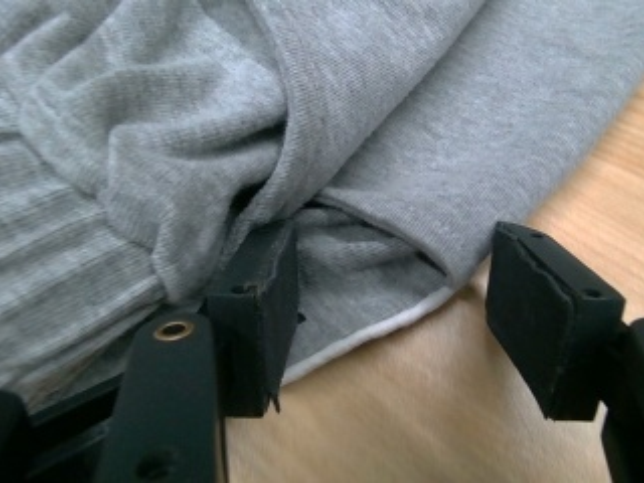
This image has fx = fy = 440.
[request] Between pixel (367, 123) and pixel (632, 117), which is nearer the lens? Tell me briefly.
[reply] Weighing pixel (632, 117) against pixel (367, 123) for camera distance, the nearer is pixel (367, 123).
[request] does the camera sit more than 20 cm from pixel (168, 194)
Write 1 for yes and 0 for no.
[reply] 0
[request] camera to pixel (170, 157) distance pls
Report lengths in centimetres. Tell me briefly.
[reply] The range from the camera to pixel (170, 157) is 8.8 cm.
[request] Range to pixel (234, 69)? Report lengths in centimetres. Tell me briefly.
[reply] From where the picture was taken, pixel (234, 69) is about 9.2 cm away.
[request] i need the depth for pixel (341, 21)
Report lengths in centimetres. Tell me briefly.
[reply] The distance from the camera to pixel (341, 21) is 9.2 cm.
[request] What depth would a depth sensor at the camera report for pixel (252, 437)? Report lengths in centimetres. Tell me briefly.
[reply] Pixel (252, 437) lies at roughly 9.6 cm from the camera.
